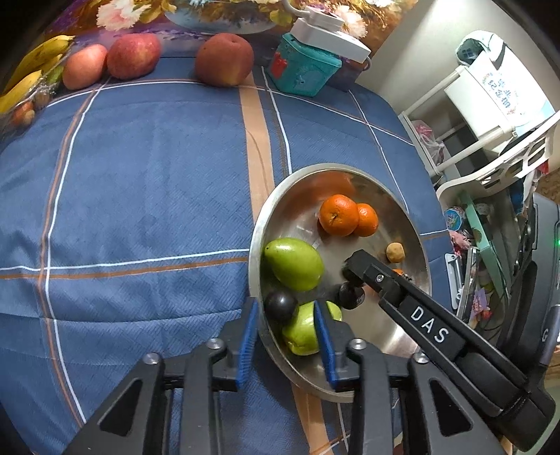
Camera-to-point at (113, 145) range? (Unit: mm) No need to be exact. Spell it out. Answer: One hundred thirty-nine millimetres.
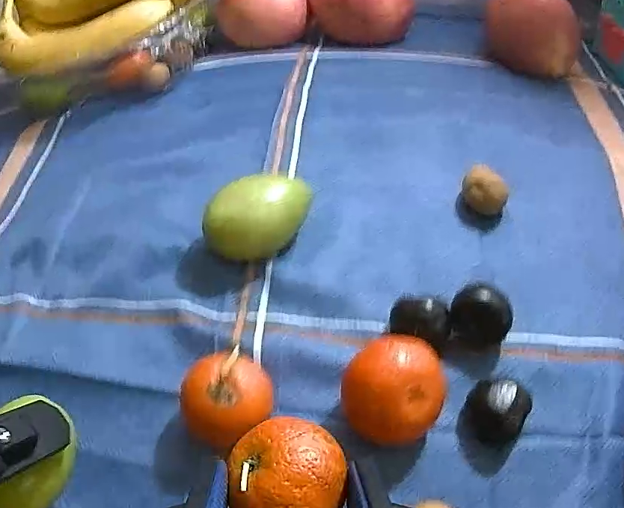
Camera-to-point at (12, 70) range? (Unit: mm) No need to be exact. Spell it out. Answer: Three hundred three millimetres.
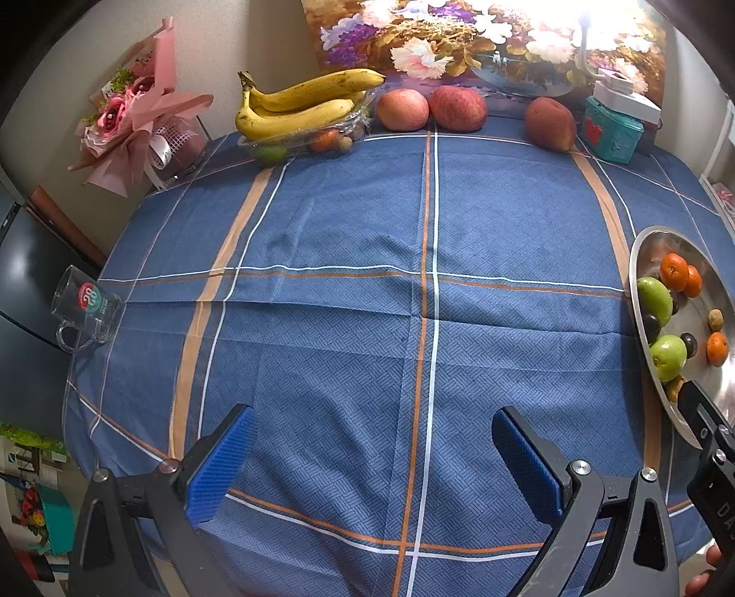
Camera-to-point at (312, 477) range? (Unit: mm) No need to be exact. Spell it out. Answer: One hundred seventy-nine millimetres.
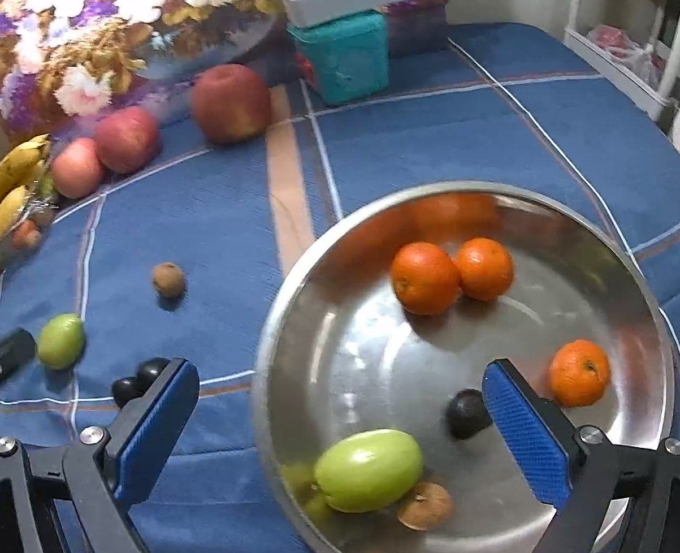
Camera-to-point at (66, 153) range? (Unit: mm) No need to be exact. Spell it out. Answer: Two hundred eighty-three millimetres.
